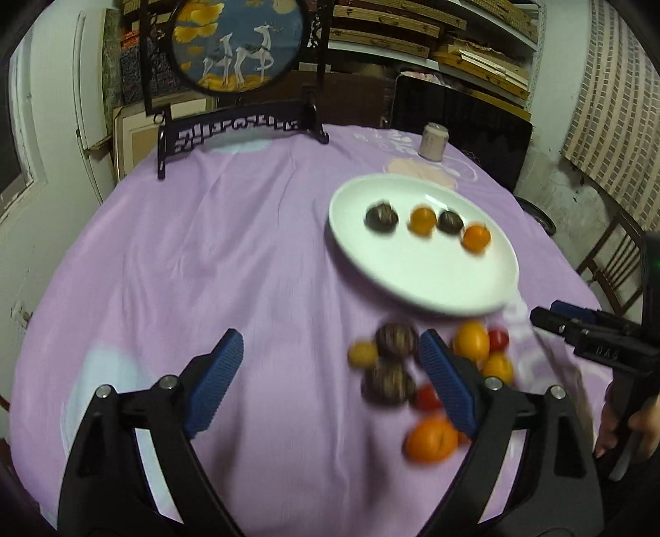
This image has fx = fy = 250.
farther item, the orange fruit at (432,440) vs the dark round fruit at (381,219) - The dark round fruit.
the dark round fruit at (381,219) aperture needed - 4.0 centimeters.
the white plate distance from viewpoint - 27.4 centimeters.
